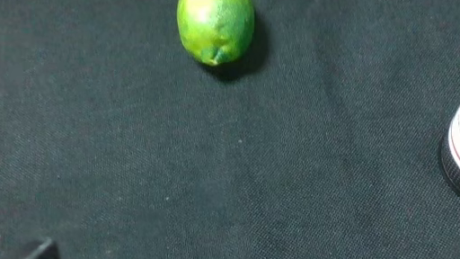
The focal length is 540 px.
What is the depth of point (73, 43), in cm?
48.8
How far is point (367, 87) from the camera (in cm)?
44.5
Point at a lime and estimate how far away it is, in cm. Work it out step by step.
Position in the image: (215, 17)
Endpoints: (176, 17), (255, 17)
Apparent size = 255 - 176 = 79 px
Real size ≈ 6.3 cm
Distance = focal length · real size / apparent size = 540 · 6.3 / 79 = 43.1 cm
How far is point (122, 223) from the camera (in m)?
0.407
